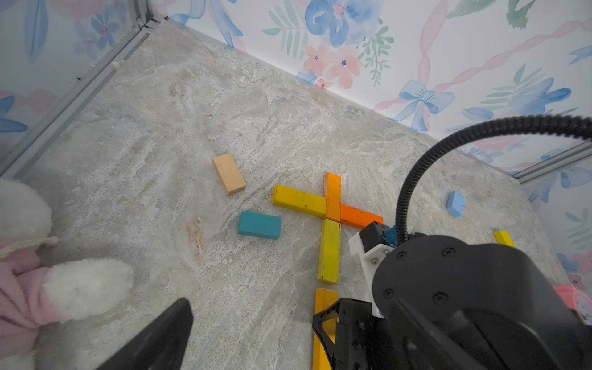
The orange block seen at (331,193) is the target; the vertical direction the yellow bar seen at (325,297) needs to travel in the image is up.
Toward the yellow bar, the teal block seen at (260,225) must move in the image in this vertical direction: down.
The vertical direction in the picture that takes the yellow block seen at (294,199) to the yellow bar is down.
